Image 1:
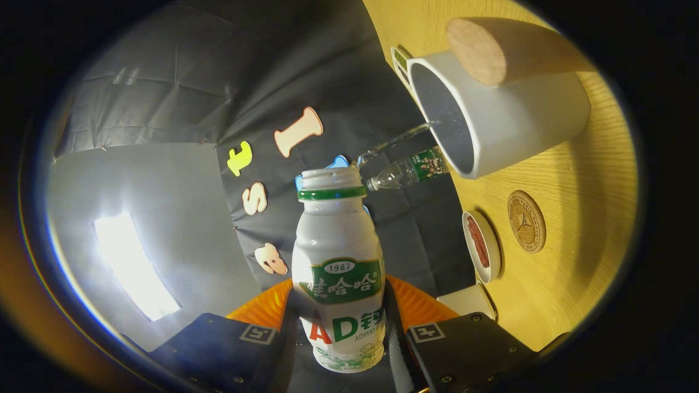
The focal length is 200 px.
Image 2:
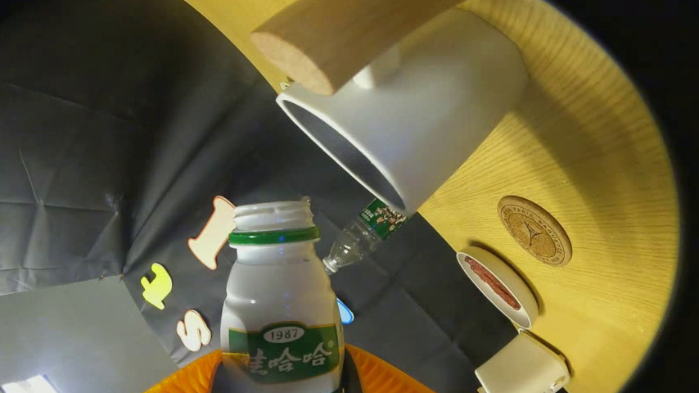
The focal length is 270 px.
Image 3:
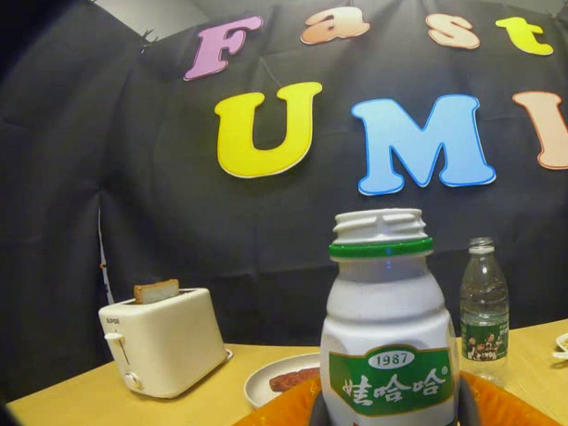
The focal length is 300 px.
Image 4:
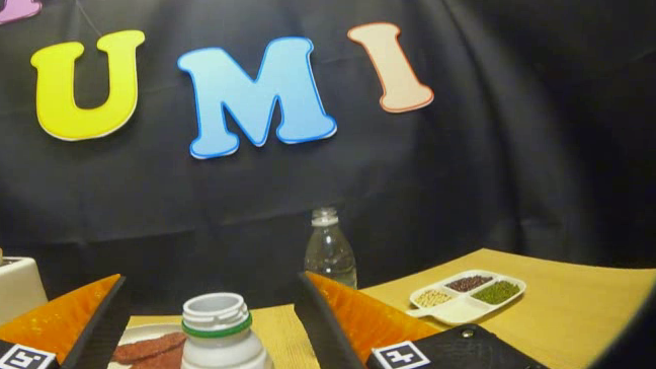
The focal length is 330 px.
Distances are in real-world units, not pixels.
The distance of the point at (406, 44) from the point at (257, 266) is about 81.6 centimetres.
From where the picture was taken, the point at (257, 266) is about 66.4 centimetres away.
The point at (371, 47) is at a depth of 85.5 centimetres.
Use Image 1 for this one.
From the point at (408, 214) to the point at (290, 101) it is 86.7 centimetres.
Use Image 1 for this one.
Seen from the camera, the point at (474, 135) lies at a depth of 6.5 centimetres.
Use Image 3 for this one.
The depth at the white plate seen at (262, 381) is 33.1 centimetres.
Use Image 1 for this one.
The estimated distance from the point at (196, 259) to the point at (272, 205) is 80.1 centimetres.
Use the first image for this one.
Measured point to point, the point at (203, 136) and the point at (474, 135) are 171.6 centimetres apart.
